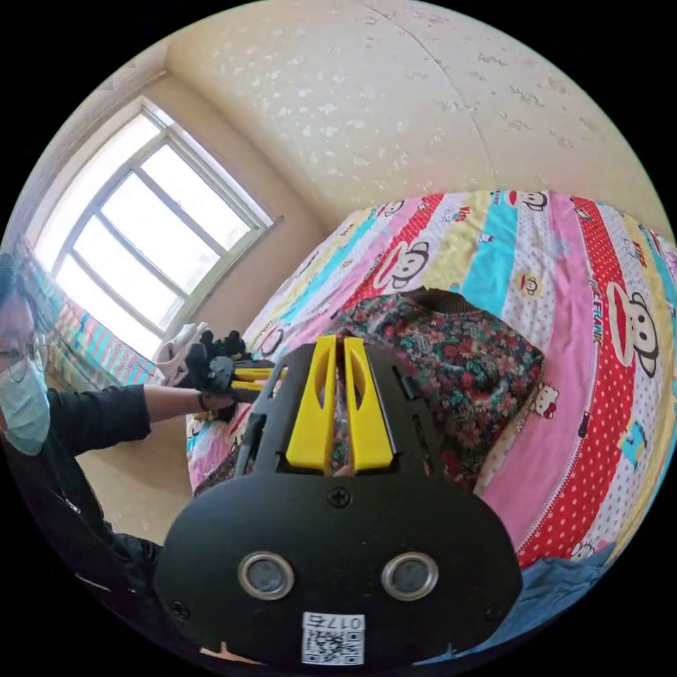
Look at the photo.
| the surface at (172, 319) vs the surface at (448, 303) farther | the surface at (172, 319) |
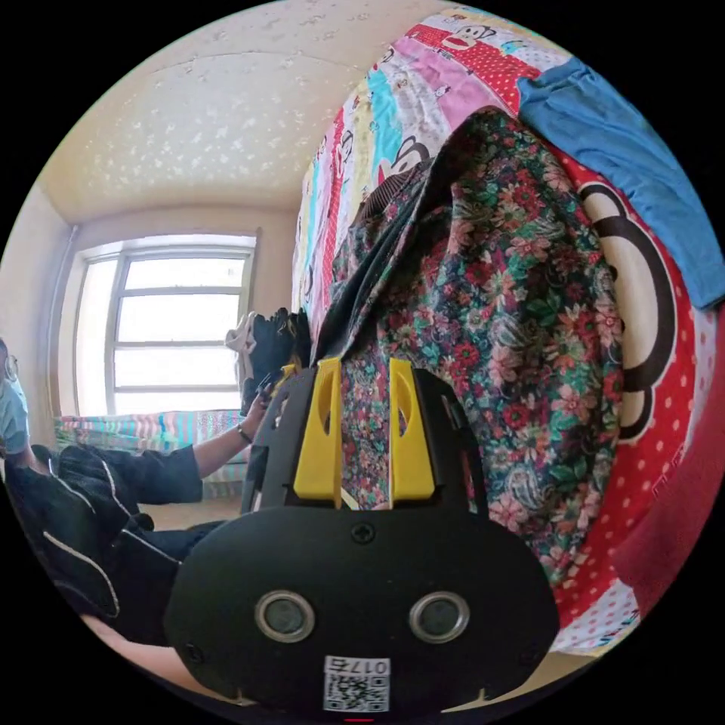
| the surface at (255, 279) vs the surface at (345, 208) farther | the surface at (255, 279) |
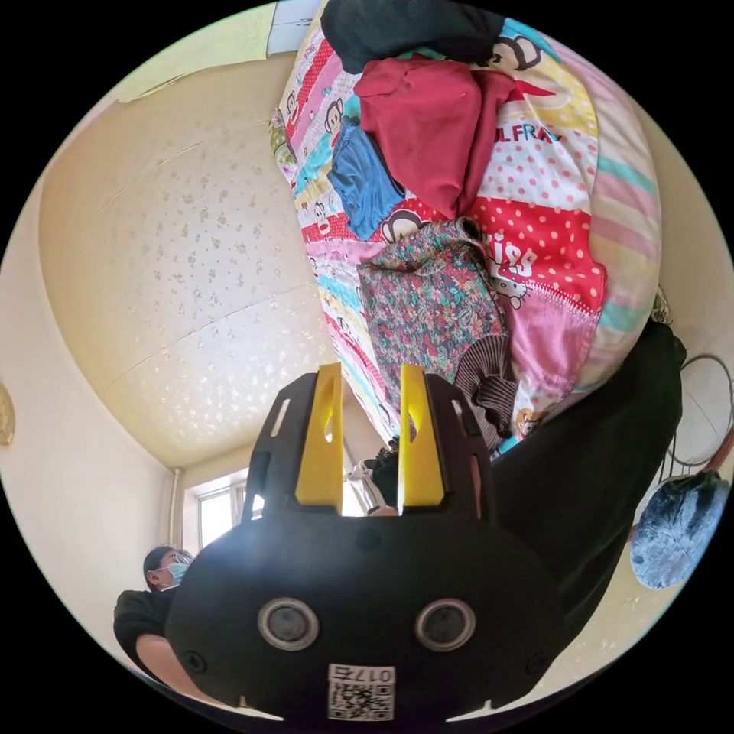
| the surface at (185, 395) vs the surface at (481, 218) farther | the surface at (185, 395) |
